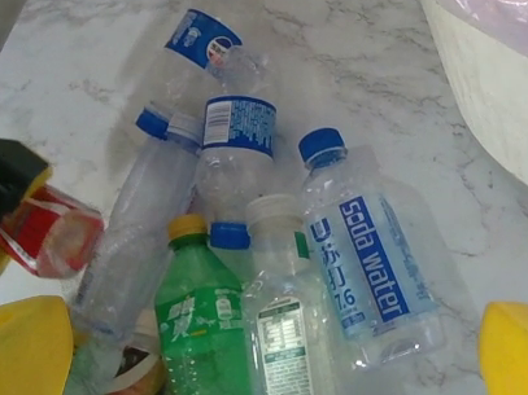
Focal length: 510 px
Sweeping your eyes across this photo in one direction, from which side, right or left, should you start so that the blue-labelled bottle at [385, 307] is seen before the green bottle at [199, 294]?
right
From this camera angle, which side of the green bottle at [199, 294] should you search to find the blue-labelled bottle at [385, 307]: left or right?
right
